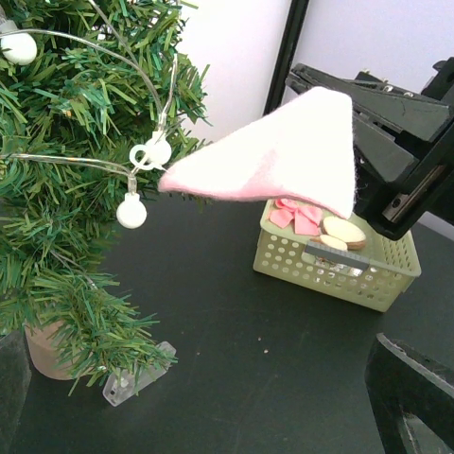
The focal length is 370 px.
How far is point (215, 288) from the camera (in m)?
0.501
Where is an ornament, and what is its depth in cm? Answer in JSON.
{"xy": [19, 47], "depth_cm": 16.7}
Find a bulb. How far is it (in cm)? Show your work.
Pixel: (132, 210)
Edge pixels: (131, 194), (131, 228)
Size in the image = 228 - 194 = 34 px
Actual size ~ 1.8 cm
Distance = focal length * actual size / size in the image = 370 * 1.8 / 34 = 19.6 cm
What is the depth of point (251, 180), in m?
0.170
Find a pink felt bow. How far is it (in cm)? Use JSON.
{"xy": [306, 217], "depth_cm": 66.4}
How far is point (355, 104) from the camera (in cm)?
19.0
